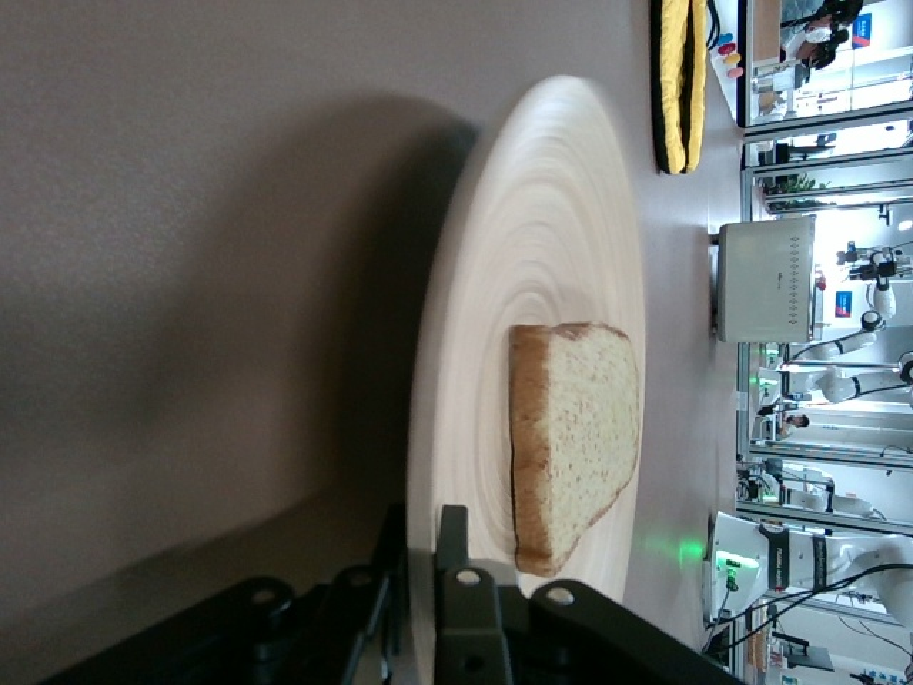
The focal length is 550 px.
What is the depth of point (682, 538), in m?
0.863
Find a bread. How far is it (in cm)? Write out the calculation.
Position in the image: (575, 381)
Edge pixels: (574, 323), (574, 548)
Size in the image = 548 − 323 = 225 px
True size ≈ 11.2 cm
Distance = focal length × true size / size in the image = 550 × 11.2 / 225 = 27.4 cm
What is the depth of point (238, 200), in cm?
15.6
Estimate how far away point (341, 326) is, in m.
0.194
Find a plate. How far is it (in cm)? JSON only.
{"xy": [539, 239], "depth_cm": 25.8}
